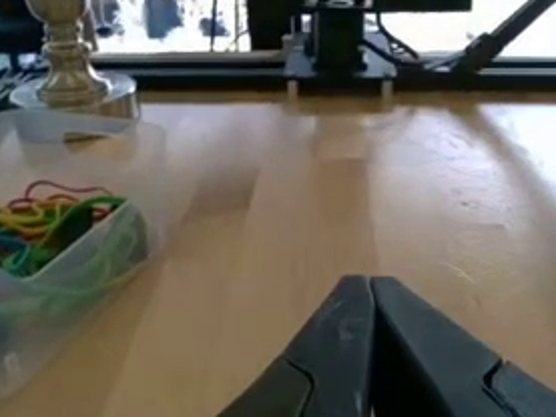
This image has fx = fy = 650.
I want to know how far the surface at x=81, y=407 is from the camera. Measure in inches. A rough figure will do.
Roughly 13 inches

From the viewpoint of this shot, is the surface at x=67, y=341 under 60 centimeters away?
Yes

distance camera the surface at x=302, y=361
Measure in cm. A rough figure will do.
Roughly 7 centimeters

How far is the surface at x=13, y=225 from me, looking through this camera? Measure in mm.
Roughly 403 millimeters

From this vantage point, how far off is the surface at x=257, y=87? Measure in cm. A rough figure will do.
Roughly 75 centimeters

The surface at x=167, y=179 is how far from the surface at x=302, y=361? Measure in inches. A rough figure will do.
Roughly 19 inches

